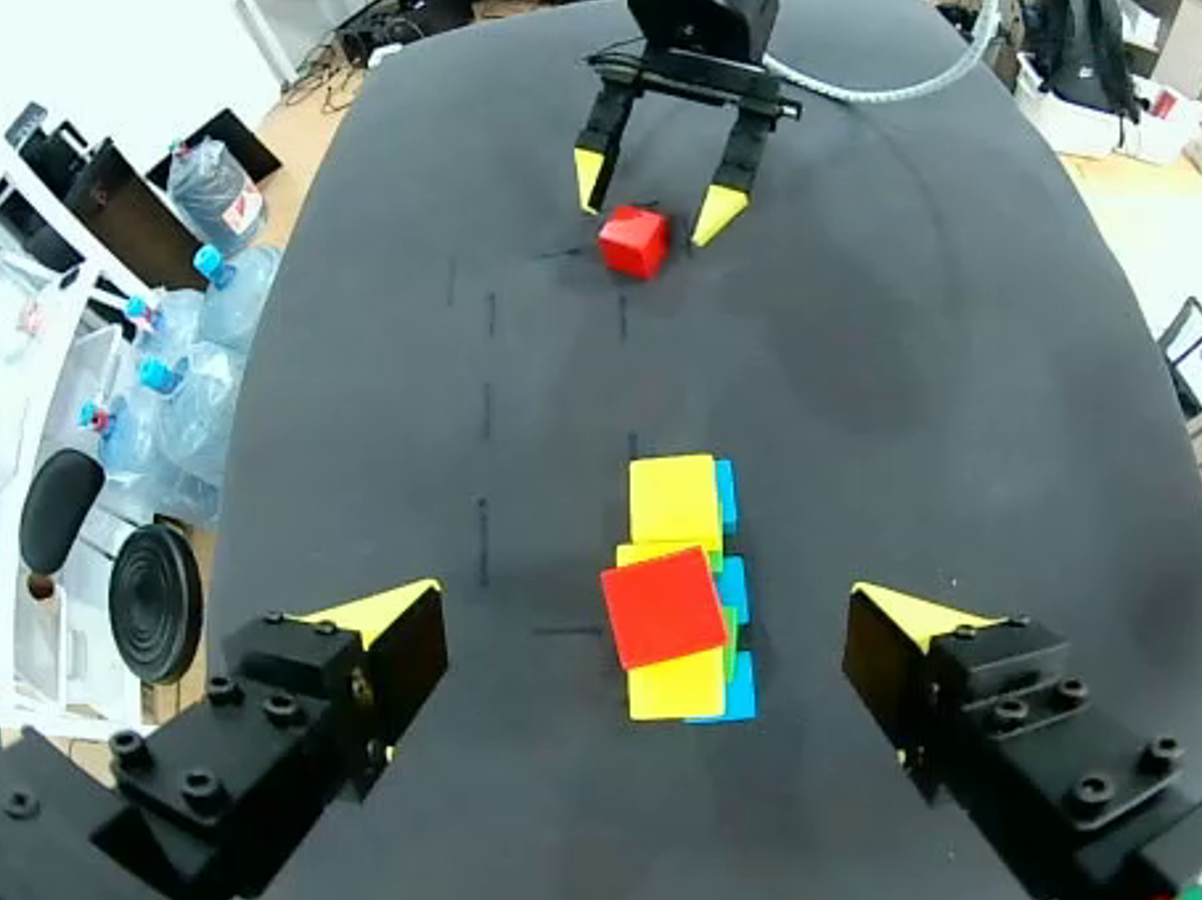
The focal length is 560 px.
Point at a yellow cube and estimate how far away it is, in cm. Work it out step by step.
Pixel: (673, 488)
Endpoints: (631, 505), (718, 505)
Size in the image = 718 - 631 = 87 px
True size ≈ 3.0 cm
Depth = focal length * true size / size in the image = 560 * 3.0 / 87 = 19.3 cm
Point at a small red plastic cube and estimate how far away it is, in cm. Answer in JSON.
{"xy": [636, 231], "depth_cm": 32.3}
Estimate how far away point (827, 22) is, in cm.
47.0
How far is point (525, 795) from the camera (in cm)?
21.9
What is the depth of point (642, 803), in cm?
21.3
